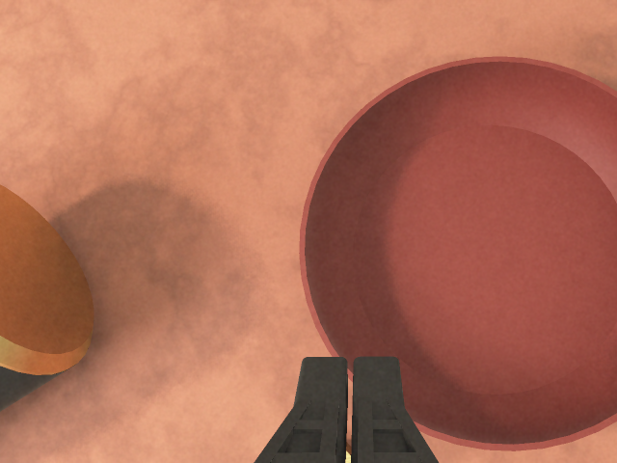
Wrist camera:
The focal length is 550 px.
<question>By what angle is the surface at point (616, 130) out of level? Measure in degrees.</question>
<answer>roughly 71 degrees</answer>
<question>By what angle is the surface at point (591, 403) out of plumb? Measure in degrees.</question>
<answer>roughly 24 degrees</answer>
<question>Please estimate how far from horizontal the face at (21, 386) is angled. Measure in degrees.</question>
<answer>roughly 86 degrees</answer>
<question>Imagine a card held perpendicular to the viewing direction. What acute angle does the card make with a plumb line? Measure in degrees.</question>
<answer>roughly 72 degrees</answer>
